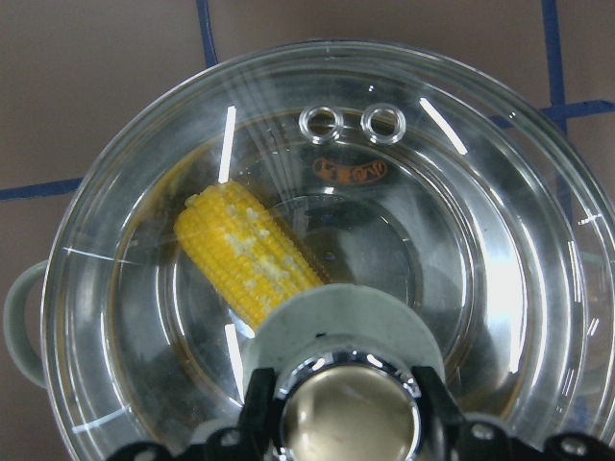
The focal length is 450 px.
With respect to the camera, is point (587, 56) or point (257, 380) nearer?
point (257, 380)

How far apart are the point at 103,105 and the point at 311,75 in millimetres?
207

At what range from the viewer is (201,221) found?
0.764ft

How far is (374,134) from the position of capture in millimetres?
215

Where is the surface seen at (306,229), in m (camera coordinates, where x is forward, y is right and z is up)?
(0.274, -0.002, 0.001)

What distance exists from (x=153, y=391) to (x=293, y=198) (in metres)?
0.13

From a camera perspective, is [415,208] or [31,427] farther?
[31,427]

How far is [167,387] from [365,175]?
0.508ft

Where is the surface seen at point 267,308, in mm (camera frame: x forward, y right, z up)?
(237, -22, -41)

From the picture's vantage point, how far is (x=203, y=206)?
0.753 ft

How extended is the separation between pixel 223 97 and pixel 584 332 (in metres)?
0.19

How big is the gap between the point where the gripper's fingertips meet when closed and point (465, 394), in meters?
0.11

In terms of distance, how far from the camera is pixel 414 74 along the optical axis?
0.18m

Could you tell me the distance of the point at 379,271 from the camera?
0.28 metres

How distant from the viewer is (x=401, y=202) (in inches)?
10.37

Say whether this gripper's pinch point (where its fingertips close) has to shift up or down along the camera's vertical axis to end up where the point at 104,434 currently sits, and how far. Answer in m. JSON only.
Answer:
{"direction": "down", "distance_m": 0.034}

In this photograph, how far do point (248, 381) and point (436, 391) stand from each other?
0.206 feet

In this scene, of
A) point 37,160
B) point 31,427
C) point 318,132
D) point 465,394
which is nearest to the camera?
point 318,132

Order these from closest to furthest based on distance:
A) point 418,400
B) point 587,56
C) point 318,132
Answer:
point 418,400, point 318,132, point 587,56

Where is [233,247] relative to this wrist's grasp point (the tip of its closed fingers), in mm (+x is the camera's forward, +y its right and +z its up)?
(75, -52, 49)

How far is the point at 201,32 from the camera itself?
32.1 cm

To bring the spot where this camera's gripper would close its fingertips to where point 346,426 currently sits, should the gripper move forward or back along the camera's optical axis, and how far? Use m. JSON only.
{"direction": "back", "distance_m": 0.031}

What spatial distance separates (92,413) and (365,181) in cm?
18.1

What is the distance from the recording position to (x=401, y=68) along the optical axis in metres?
0.18

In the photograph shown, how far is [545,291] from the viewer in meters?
0.20

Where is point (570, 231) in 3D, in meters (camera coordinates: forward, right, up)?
(0.190, 0.111, -0.001)

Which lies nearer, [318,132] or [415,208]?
[318,132]
